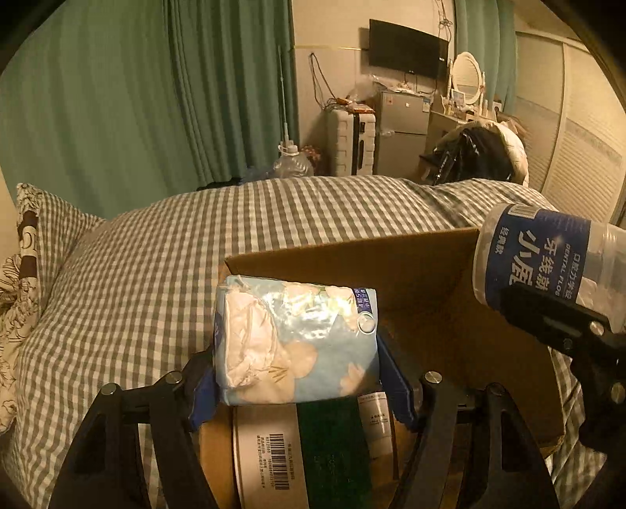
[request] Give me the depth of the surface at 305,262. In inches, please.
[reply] 6.9 inches
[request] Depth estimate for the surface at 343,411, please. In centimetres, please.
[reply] 12.4 centimetres
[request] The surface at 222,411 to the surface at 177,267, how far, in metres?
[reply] 0.254 metres
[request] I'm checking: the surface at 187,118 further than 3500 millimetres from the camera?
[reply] nope
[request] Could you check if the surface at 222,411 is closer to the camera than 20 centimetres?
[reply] yep
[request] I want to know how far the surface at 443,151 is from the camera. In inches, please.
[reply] 41.6 inches
